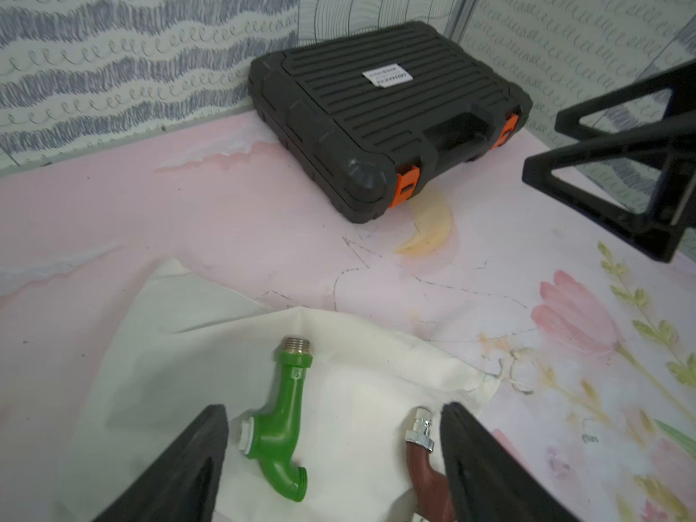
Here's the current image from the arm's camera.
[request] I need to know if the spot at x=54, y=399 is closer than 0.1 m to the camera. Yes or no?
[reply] no
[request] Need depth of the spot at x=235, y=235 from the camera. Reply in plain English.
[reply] The distance from the camera to the spot at x=235, y=235 comes out to 0.346 m.
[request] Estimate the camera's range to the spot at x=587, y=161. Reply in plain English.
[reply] The scene depth at the spot at x=587, y=161 is 0.161 m.
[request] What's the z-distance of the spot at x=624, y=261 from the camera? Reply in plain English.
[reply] Measured from the camera, the spot at x=624, y=261 is 0.436 m away.
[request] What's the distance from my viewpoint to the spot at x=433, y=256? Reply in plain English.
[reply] Measured from the camera, the spot at x=433, y=256 is 0.382 m away.
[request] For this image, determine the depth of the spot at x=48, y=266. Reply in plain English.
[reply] Along the camera's viewing axis, the spot at x=48, y=266 is 0.289 m out.
